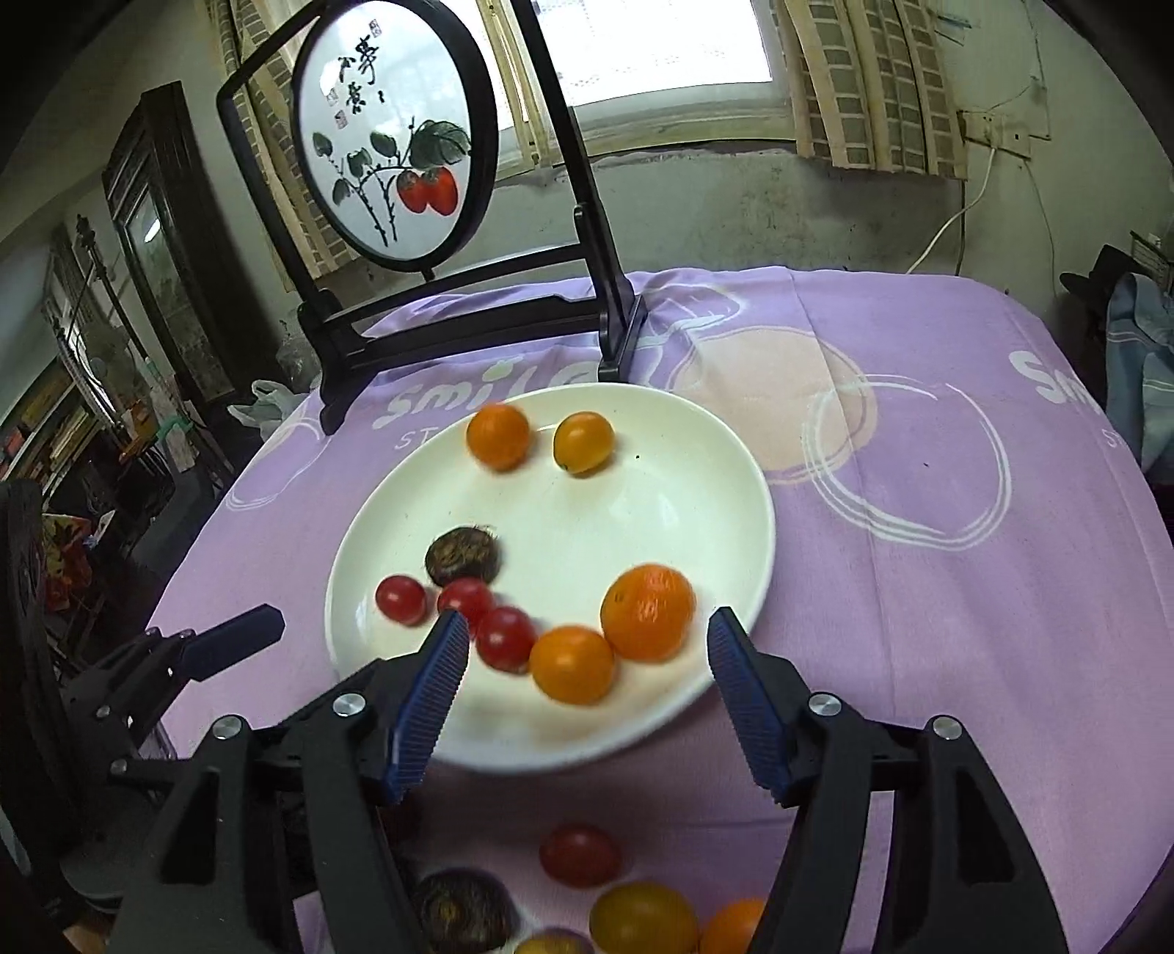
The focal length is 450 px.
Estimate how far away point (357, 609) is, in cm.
24.3
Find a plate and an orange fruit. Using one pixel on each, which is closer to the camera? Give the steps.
Plate: at (682, 494), depth: about 25.9 cm
Orange fruit: at (646, 614), depth: about 18.0 cm
Depths: 18.0 < 25.9
Answer: orange fruit
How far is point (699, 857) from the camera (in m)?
0.136
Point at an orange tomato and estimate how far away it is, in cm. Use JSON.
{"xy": [572, 660], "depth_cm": 17.5}
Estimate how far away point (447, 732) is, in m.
0.185
